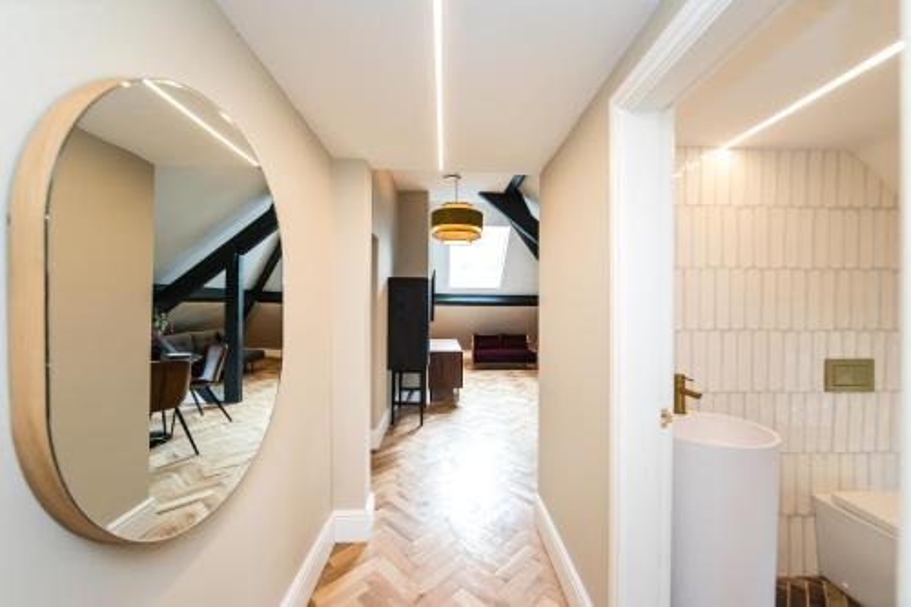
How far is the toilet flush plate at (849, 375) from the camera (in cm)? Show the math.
Edge pixels: (823, 375), (874, 375)
True size ≈ 27.0 cm
Size in the image = 874 - 823 = 51 px
Focal length ≈ 400 px
Depth = focal length * true size / size in the image = 400 * 27.0 / 51 = 211.8 cm
